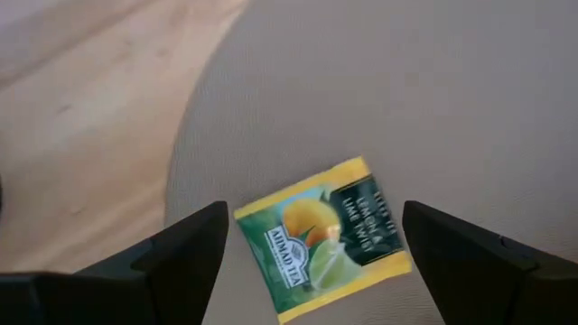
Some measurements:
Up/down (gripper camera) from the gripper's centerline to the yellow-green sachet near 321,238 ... Down.
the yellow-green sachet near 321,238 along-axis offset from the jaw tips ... 35 millimeters.
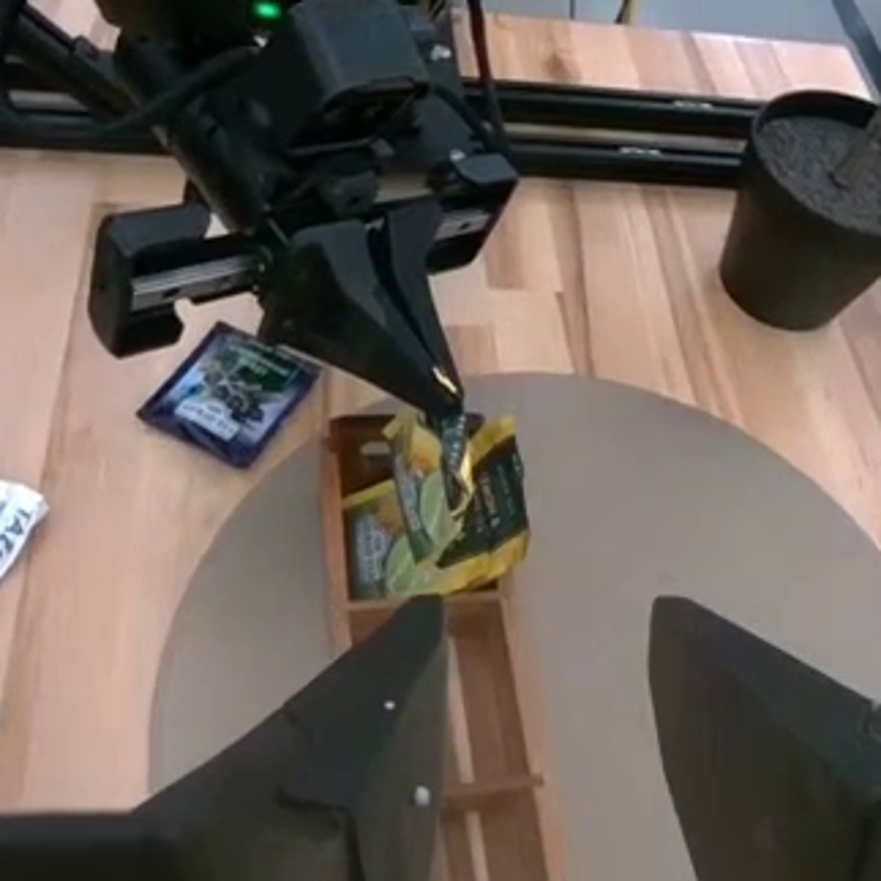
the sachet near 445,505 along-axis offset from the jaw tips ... 237 millimeters.
